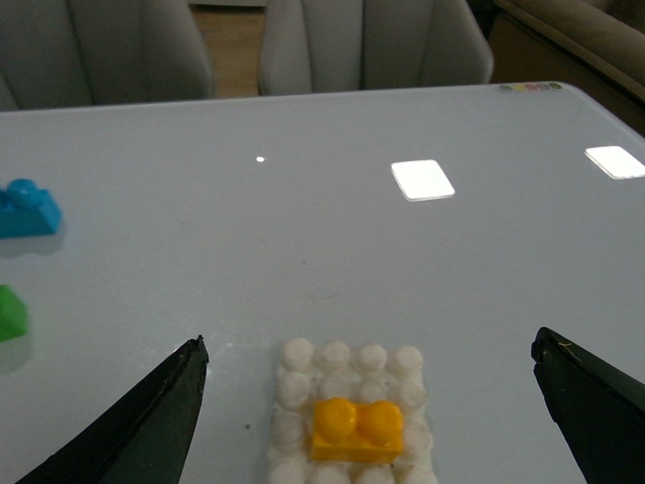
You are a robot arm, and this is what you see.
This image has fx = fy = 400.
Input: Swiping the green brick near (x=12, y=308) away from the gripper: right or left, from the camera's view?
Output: left
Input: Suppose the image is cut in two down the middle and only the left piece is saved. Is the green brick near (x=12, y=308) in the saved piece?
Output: yes
